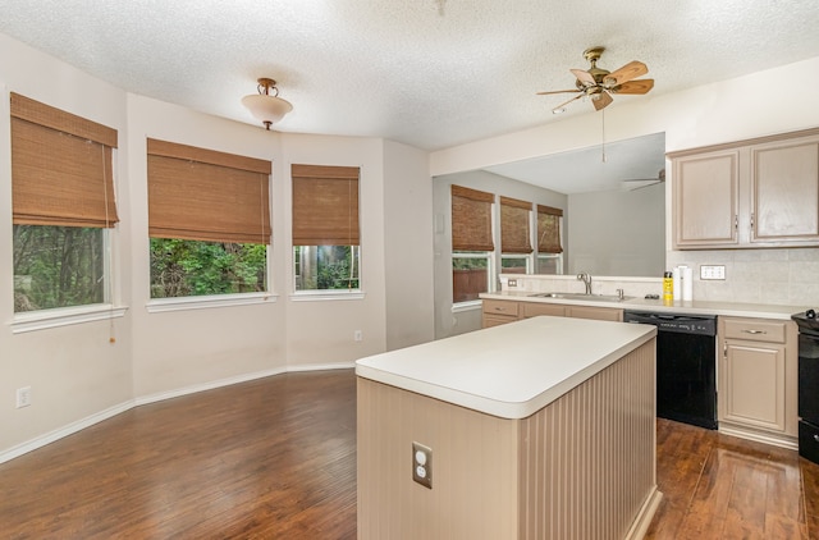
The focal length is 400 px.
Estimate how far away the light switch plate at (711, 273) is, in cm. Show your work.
Edges: (699, 272), (725, 272)
Actual size ≈ 21.7 cm
Size in pixels = 725 - 699 = 26 px
Distance = focal length * actual size / size in pixels = 400 * 21.7 / 26 = 333.8 cm
